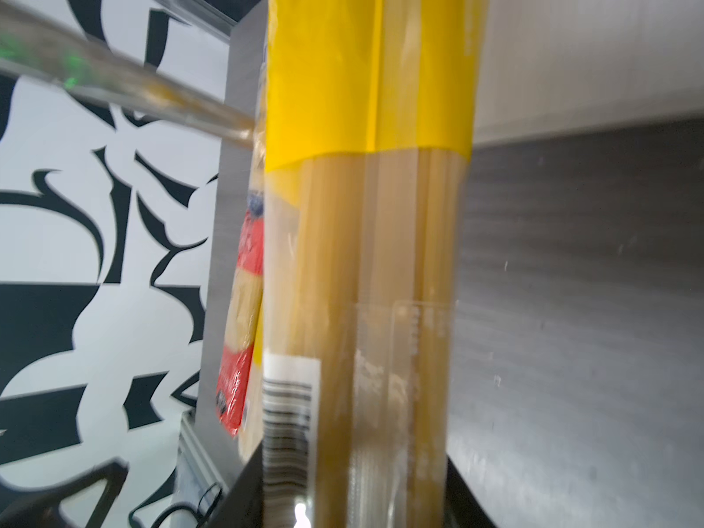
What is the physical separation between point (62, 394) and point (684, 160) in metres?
0.759

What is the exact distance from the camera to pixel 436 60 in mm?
68

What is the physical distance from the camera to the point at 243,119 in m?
0.238

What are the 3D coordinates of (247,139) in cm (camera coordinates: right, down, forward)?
(-8.6, -9.5, 24.3)

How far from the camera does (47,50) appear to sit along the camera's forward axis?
15.8 cm

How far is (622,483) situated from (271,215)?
0.205 meters

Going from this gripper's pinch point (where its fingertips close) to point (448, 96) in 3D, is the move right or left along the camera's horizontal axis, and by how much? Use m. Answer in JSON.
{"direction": "right", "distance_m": 0.024}

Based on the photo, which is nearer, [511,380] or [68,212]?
[511,380]

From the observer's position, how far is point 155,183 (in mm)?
532

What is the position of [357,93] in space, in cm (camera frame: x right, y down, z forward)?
(0.1, -3.8, 7.0)

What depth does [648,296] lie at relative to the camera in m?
0.144

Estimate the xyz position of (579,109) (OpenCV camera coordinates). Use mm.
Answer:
(127, -80, 166)

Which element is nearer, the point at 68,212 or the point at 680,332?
the point at 680,332

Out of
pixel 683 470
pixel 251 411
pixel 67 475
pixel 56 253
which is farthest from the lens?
pixel 67 475

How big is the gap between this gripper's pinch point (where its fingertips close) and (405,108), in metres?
0.090

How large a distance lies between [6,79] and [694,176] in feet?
2.328

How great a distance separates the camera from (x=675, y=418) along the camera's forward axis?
0.136 metres

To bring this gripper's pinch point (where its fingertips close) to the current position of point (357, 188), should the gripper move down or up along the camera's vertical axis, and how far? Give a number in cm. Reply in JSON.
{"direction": "up", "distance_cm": 6.8}

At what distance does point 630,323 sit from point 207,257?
633 mm

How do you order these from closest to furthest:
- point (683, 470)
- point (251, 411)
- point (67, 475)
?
point (683, 470) < point (251, 411) < point (67, 475)

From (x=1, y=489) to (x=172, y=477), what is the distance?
25.5 centimetres

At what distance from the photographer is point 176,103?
20.6 cm

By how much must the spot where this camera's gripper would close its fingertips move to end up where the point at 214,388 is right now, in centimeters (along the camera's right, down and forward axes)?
(-23.9, 15.2, 41.8)

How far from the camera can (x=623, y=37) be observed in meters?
0.154

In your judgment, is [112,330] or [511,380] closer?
[511,380]

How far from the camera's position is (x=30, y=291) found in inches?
17.36

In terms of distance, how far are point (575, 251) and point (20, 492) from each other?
79.2 centimetres
